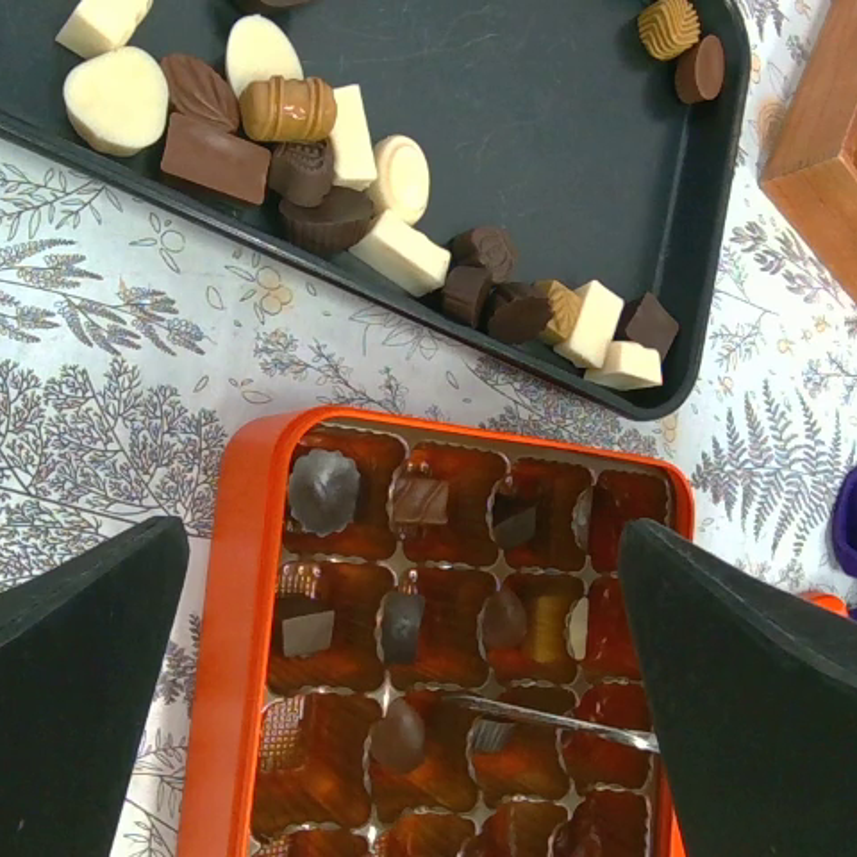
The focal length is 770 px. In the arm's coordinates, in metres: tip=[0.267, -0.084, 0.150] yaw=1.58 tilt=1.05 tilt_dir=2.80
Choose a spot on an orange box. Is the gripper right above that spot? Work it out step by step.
Orange box: pixel (256, 463)
Spot straight below the gripper: (237, 519)
Error right in the picture ~ 0.006 m
Error up in the picture ~ 0.018 m
Picture right, in the arm's axes = (cos(yaw), sin(yaw)) = (cos(1.58), sin(1.58)) = (-0.009, 1.000)
Picture up, in the arm's axes = (-sin(yaw), cos(yaw)) = (-1.000, -0.009)
Move = error right * picture right + error up * picture up = 0.006 * (-0.009, 1.000) + 0.018 * (-1.000, -0.009) = (-0.018, 0.006) m
New position = tip + move = (0.267, -0.084) + (-0.018, 0.006) = (0.249, -0.078) m
Distance to move = sqrt((-0.018)**2 + 0.006**2) = 0.019 m
Lined up (within 0.02 m)? 0.019 < 0.02, so yes
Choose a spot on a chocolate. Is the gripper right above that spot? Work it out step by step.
Chocolate: pixel (213, 159)
Spot straight below the gripper: (237, 519)
Error right in the picture ~ -0.005 m
Error up in the picture ~ 0.122 m
Picture right, in the arm's axes = (cos(yaw), sin(yaw)) = (cos(1.58), sin(1.58)) = (-0.009, 1.000)
Picture up, in the arm's axes = (-sin(yaw), cos(yaw)) = (-1.000, -0.009)
Move = error right * picture right + error up * picture up = -0.005 * (-0.009, 1.000) + 0.122 * (-1.000, -0.009) = (-0.122, -0.006) m
New position = tip + move = (0.267, -0.084) + (-0.122, -0.006) = (0.145, -0.090) m
Distance to move = sqrt((-0.122)**2 + (-0.006)**2) = 0.122 m
Lined up (within 0.02 m)? 0.122 >= 0.02, so no
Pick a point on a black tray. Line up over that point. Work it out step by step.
Black tray: pixel (575, 159)
Spot straight below the gripper: (237, 519)
Error right in the picture ~ 0.176 m
Error up in the picture ~ 0.169 m
Picture right, in the arm's axes = (cos(yaw), sin(yaw)) = (cos(1.58), sin(1.58)) = (-0.009, 1.000)
Picture up, in the arm's axes = (-sin(yaw), cos(yaw)) = (-1.000, -0.009)
Move = error right * picture right + error up * picture up = 0.176 * (-0.009, 1.000) + 0.169 * (-1.000, -0.009) = (-0.171, 0.174) m
New position = tip + move = (0.267, -0.084) + (-0.171, 0.174) = (0.096, 0.090) m
Distance to move = sqrt((-0.171)**2 + 0.174**2) = 0.244 m
Lined up to begin with (within 0.02 m)? 0.244 >= 0.02, so no
